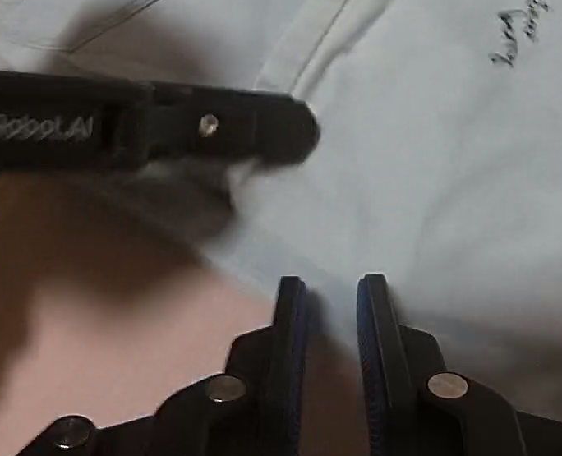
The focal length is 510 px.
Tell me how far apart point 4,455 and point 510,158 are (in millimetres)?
190

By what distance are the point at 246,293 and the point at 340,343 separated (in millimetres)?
33

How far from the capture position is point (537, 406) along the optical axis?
0.102 m

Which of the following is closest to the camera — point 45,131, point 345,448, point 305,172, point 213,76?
point 45,131

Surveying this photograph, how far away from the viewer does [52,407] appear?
15.3cm

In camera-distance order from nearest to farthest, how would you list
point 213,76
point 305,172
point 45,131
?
point 45,131
point 305,172
point 213,76

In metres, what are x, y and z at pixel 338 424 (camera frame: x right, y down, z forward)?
(0.014, 0.051, 0.127)

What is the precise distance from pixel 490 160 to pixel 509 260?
1.19 inches

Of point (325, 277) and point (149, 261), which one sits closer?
point (325, 277)

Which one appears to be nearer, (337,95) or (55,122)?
(55,122)

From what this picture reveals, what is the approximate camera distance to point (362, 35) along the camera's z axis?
0.166 m

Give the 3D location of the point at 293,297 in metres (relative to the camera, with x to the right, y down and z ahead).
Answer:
(0.003, 0.015, 0.113)

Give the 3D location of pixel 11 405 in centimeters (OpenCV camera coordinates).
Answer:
(-9.6, 6.5, 15.7)

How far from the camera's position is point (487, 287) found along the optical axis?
0.120 metres

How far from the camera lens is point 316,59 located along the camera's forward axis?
16.8cm

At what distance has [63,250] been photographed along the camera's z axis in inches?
6.99

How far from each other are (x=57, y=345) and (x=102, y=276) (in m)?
0.030

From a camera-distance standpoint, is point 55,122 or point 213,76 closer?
point 55,122

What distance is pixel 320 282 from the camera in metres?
0.140

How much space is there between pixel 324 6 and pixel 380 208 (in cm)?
8.4

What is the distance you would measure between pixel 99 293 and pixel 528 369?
13.2 centimetres

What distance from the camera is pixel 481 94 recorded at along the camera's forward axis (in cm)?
14.2

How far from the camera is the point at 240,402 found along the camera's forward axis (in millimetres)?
80
